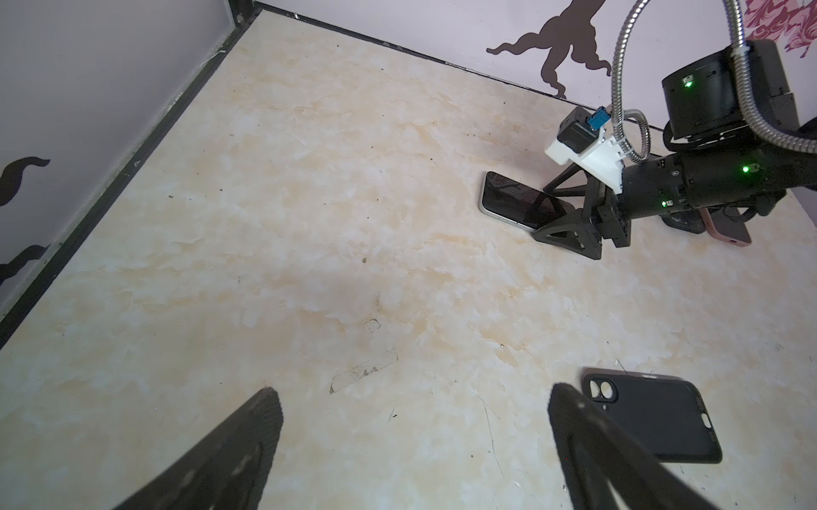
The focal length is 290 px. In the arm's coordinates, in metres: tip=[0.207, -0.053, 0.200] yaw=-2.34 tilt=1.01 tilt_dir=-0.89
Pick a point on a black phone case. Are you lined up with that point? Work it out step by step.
Black phone case: pixel (656, 408)
Spot straight below the gripper: (371, 419)
Offset right in the picture ≈ 0.312 m
Offset up in the picture ≈ 0.007 m
Picture right, in the arm's axes = (cos(yaw), sin(yaw)) = (cos(-2.34), sin(-2.34)) = (-0.696, -0.718)
Picture up, in the arm's axes = (-sin(yaw), cos(yaw)) = (0.718, -0.696)
Move = offset right × picture right + offset up × picture up = 0.312 × (-0.696, -0.718) + 0.007 × (0.718, -0.696) = (-0.212, -0.229) m
Target = tip + move = (0.207, -0.053) + (-0.212, -0.229) = (-0.005, -0.282) m
Distance to move = √((-0.212)² + (-0.229)²) = 0.312 m
Lined up (within 0.02 m)? 0.312 ≥ 0.02, so no
